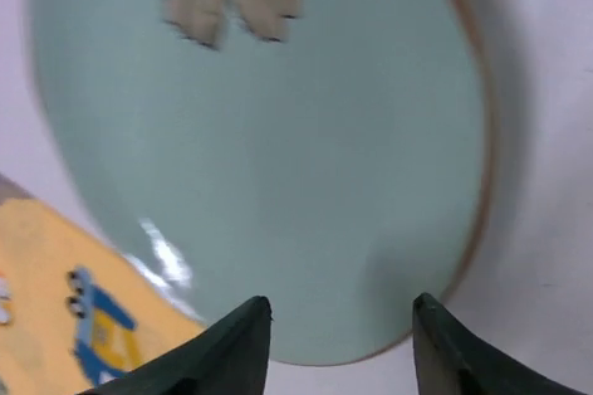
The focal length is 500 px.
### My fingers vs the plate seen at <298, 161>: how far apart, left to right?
The lateral offset of the plate seen at <298, 161> from the gripper fingertips is 1.7 centimeters left.

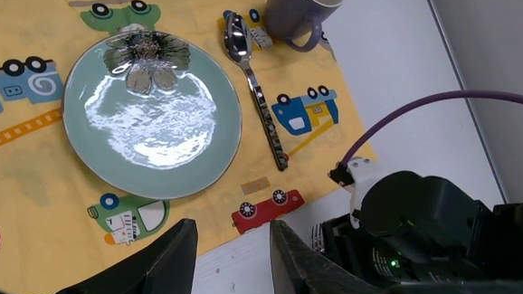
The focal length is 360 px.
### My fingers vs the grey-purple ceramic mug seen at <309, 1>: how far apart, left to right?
The lateral offset of the grey-purple ceramic mug seen at <309, 1> from the gripper fingertips is 8.3 centimeters right.

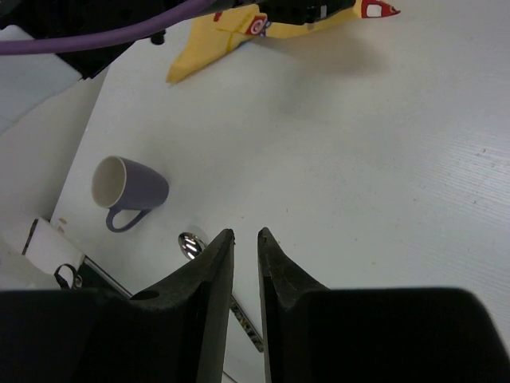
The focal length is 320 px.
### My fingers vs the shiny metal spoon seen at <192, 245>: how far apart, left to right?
The lateral offset of the shiny metal spoon seen at <192, 245> from the gripper fingertips is 9.3 centimeters left.

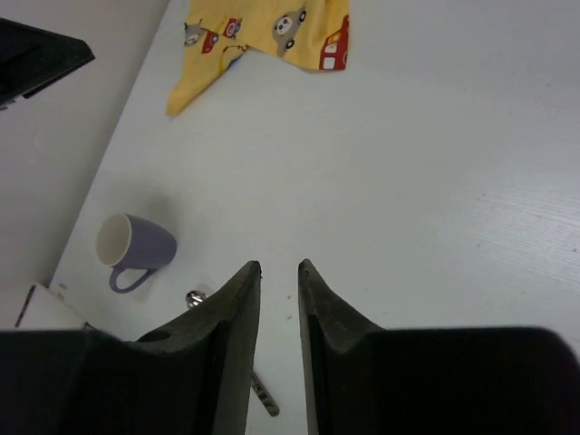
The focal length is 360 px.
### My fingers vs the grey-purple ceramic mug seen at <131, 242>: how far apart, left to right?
The lateral offset of the grey-purple ceramic mug seen at <131, 242> from the gripper fingertips is 22.2 centimeters left.

